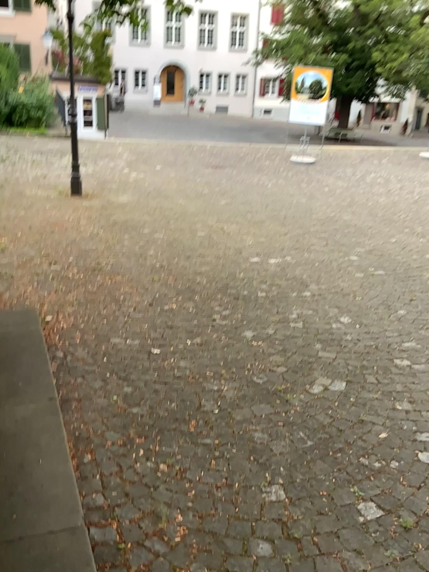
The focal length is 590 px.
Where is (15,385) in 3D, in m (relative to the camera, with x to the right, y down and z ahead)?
(-1.03, 0.51, 3.11)

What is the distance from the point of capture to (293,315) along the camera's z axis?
4.55 metres

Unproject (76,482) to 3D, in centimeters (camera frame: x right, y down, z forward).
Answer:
(-58, 82, 252)

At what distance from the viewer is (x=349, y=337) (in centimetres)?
419

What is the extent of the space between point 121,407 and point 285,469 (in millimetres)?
959

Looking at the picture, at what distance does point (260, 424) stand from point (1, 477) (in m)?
1.27

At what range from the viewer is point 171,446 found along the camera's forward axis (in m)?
2.86

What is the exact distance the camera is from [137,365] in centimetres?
366

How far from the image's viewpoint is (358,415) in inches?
125

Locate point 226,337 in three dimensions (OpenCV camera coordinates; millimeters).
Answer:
(87, 357, 4089)

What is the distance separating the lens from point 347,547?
2.28 meters

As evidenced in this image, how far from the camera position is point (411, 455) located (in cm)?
283

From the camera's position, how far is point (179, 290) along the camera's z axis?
4989 millimetres

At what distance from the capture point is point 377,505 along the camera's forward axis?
250cm
